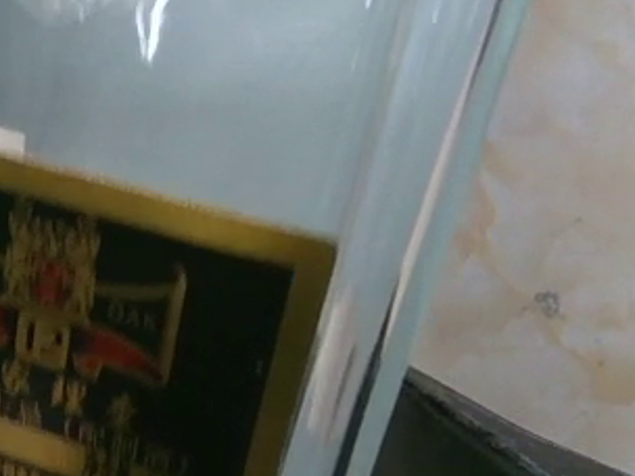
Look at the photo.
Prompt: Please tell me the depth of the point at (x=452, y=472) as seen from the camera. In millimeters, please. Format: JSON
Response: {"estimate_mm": 117}

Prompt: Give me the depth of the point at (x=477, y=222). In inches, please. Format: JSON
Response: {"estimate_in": 10.5}

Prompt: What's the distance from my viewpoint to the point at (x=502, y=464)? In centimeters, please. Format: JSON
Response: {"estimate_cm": 10.4}

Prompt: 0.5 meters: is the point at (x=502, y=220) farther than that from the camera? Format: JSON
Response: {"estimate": false}

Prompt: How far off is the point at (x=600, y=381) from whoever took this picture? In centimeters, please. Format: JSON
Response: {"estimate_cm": 26.3}

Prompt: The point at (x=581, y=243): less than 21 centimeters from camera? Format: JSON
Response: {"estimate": false}

